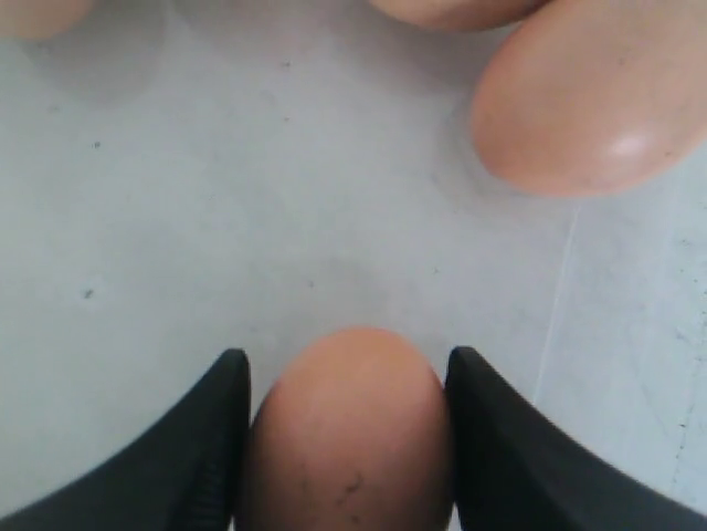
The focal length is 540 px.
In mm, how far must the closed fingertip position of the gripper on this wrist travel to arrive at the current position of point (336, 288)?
29

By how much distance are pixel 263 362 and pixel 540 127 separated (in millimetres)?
86

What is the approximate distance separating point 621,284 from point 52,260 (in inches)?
5.77

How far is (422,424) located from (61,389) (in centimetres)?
9.5

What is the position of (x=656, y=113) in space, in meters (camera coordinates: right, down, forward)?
(0.054, -0.023, 0.097)

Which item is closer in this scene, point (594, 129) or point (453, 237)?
point (594, 129)

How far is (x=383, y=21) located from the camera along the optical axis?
145 millimetres

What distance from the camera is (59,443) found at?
5.36 inches

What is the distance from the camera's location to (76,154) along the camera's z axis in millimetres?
141

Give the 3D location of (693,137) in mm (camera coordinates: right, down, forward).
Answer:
(63, -19, 101)

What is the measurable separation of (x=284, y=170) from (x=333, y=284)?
3.2cm

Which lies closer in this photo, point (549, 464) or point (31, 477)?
point (549, 464)

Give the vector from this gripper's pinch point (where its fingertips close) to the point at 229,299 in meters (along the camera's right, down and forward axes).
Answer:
(-0.031, -0.018, 0.020)

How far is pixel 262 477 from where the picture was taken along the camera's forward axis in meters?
0.092

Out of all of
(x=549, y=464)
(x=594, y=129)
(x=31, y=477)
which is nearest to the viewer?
(x=549, y=464)

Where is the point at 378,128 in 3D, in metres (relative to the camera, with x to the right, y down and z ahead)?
(0.007, -0.030, 0.144)

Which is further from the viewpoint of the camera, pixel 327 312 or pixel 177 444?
pixel 327 312

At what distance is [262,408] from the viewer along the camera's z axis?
0.102 metres

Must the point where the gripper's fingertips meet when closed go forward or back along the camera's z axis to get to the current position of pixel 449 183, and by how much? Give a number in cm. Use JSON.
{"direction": "forward", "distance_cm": 2.4}

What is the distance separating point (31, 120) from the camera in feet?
0.461

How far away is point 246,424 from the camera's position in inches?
4.13

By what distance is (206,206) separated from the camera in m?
0.141

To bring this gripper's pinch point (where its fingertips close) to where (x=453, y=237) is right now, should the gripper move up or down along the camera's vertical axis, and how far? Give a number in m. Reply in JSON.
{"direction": "up", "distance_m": 0.034}

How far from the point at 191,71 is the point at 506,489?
0.396 ft

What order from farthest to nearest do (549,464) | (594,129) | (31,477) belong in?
1. (31,477)
2. (594,129)
3. (549,464)

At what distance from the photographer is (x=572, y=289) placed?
14.3 cm

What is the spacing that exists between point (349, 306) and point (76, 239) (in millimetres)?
71
